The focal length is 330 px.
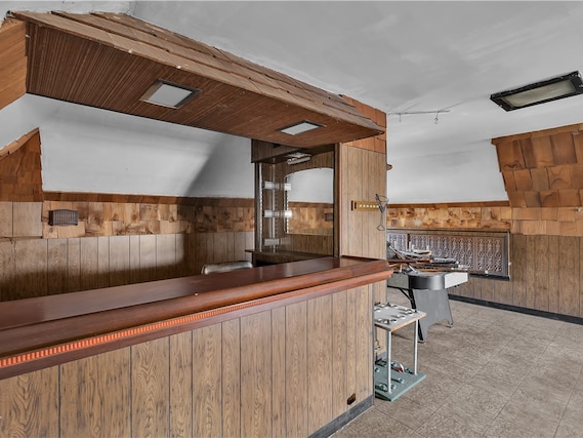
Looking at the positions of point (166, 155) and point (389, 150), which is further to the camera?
point (389, 150)

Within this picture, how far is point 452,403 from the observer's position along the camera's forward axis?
2388mm

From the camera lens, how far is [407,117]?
3.20m

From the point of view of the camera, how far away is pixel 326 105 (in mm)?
1900

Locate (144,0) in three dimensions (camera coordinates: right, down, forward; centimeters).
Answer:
(-60, -90, 133)

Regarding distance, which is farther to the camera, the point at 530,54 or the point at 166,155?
the point at 166,155

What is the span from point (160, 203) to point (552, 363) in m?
3.99

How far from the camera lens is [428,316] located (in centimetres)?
370

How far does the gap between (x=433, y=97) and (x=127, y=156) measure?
99.4 inches

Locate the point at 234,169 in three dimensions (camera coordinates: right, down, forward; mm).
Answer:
(-623, -531, 3532)

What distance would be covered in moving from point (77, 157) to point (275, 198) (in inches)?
67.5

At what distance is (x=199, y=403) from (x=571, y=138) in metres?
4.28

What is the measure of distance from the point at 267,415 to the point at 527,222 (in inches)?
175

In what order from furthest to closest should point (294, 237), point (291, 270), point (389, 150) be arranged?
1. point (389, 150)
2. point (294, 237)
3. point (291, 270)

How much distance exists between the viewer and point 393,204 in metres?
5.95

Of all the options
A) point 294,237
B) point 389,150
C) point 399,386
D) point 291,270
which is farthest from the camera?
point 389,150

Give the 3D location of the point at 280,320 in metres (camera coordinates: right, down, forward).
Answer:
(-0.06, 0.55, 1.77)

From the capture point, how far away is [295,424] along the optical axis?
1.86 m

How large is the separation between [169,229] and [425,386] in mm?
2767

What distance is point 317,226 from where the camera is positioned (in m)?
3.29

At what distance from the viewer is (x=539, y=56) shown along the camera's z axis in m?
2.01

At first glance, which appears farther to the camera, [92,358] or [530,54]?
[530,54]

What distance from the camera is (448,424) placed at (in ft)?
7.09
